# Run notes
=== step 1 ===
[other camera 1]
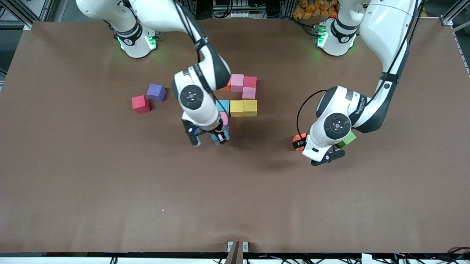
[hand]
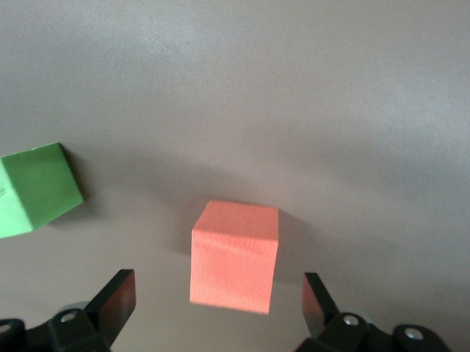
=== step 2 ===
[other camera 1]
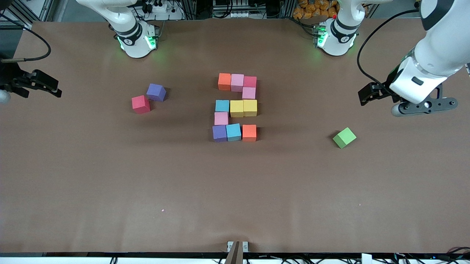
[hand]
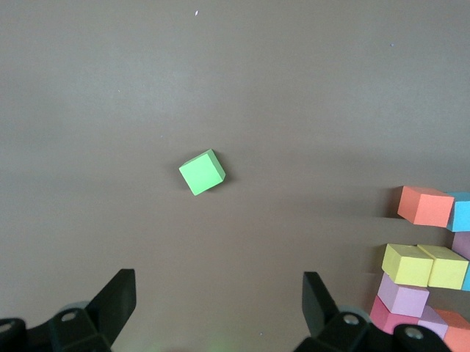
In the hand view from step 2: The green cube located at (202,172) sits 20 inches from the camera.
